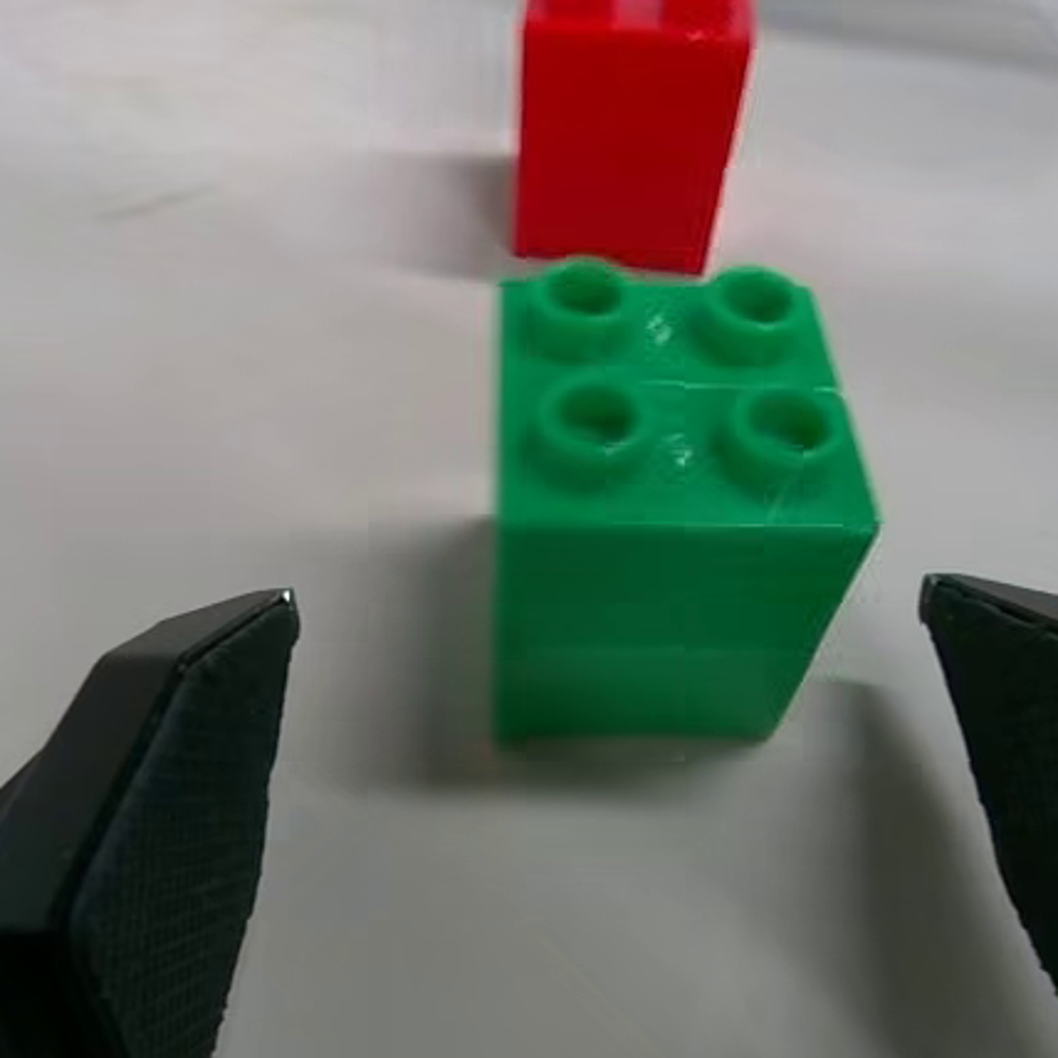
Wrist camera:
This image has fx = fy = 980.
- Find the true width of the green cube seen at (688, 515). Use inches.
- Approximately 1.3 in.
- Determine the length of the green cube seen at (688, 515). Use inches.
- Probably 1.9 in.
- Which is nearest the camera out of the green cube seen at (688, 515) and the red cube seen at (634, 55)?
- Looks like the green cube.
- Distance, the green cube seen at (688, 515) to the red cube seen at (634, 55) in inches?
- I'd say 3.3 in.
